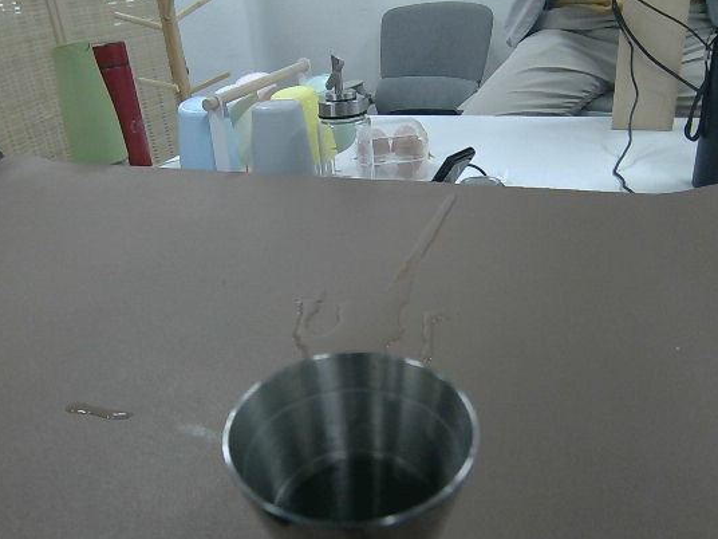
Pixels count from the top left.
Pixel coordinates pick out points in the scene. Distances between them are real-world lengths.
pixel x=508, y=71 / pixel x=110, y=191 distance	38.7 inches.
pixel x=304, y=162 / pixel x=508, y=69 distance	32.7 inches.
pixel x=280, y=225 / pixel x=432, y=20 distance	74.6 inches.
